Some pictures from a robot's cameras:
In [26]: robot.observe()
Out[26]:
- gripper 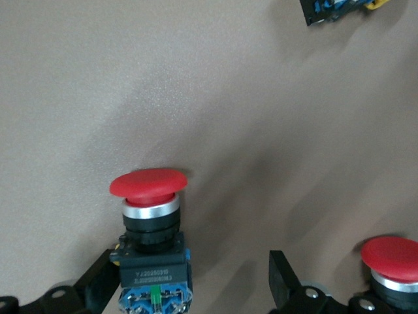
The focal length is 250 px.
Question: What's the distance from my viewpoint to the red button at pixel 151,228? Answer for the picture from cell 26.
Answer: 12 cm

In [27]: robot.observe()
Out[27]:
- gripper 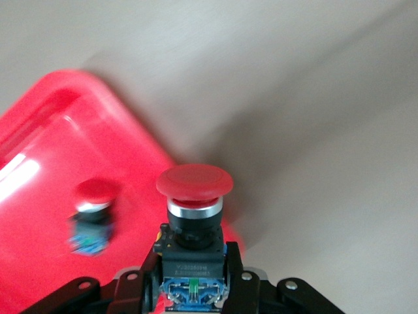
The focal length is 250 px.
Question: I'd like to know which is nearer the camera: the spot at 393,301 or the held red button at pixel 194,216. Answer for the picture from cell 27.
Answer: the held red button at pixel 194,216

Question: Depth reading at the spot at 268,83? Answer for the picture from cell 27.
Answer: 23 cm

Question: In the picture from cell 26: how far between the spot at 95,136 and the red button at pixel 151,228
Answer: 6 cm

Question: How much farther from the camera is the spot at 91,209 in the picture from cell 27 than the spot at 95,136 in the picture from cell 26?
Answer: 11 cm

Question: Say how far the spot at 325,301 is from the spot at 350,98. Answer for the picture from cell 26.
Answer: 12 cm

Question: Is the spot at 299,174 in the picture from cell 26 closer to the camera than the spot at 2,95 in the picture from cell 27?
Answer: yes

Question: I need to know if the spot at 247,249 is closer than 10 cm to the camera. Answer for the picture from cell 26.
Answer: no

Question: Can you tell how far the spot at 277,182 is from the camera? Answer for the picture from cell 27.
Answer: 27 cm

